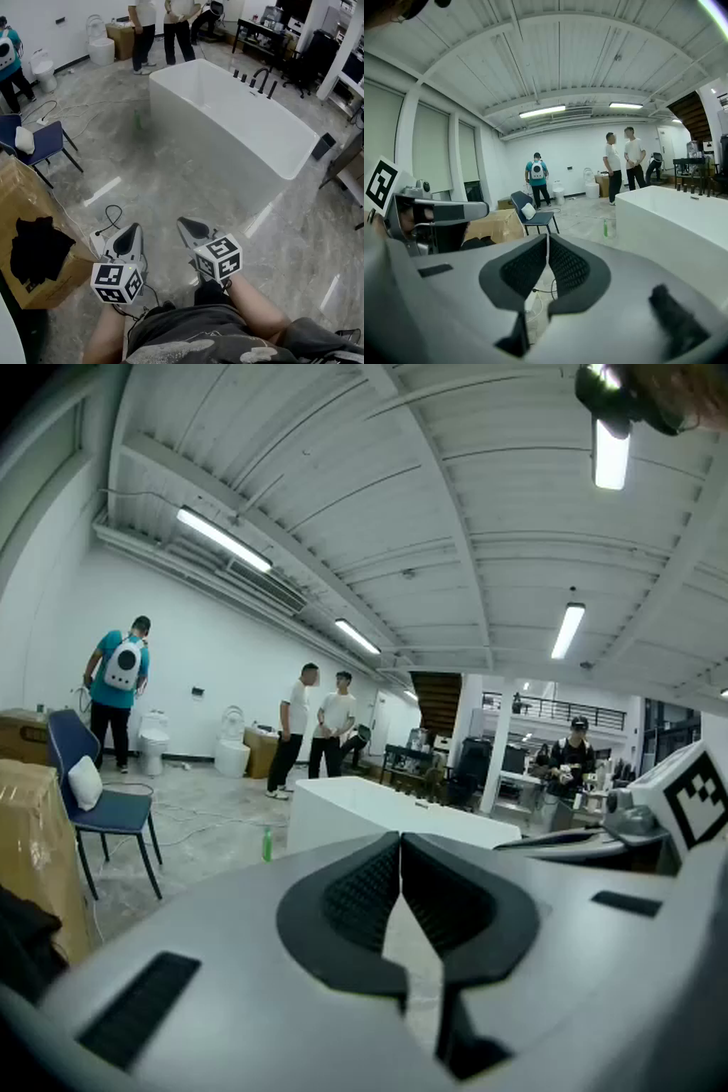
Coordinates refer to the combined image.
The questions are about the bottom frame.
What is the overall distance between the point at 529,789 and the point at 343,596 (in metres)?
4.729

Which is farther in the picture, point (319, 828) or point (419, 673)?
point (419, 673)

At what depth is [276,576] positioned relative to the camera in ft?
8.305

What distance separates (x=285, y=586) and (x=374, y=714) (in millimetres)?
4359

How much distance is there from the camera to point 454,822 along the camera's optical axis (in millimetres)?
1428

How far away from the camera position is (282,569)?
2.617m

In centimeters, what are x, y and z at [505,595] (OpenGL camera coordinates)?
(166.6, 164.5, -200.8)

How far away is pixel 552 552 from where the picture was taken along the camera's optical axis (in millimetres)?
1179

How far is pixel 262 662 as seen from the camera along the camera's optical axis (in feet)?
12.365

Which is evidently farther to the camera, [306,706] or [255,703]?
[255,703]

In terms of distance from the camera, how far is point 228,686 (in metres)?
3.379

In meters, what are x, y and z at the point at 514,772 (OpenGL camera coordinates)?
(2.895, -0.895, -3.518)

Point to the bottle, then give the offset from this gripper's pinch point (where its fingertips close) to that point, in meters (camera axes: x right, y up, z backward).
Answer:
(268, 845), offset (-0.717, -0.763, -1.266)

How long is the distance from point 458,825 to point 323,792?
1083 millimetres

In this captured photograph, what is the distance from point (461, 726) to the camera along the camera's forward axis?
4.379m

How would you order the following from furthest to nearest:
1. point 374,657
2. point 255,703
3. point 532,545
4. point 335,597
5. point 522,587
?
point 374,657, point 255,703, point 335,597, point 522,587, point 532,545

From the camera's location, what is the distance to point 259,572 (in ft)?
8.239

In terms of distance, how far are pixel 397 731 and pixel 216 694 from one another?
5.474 meters
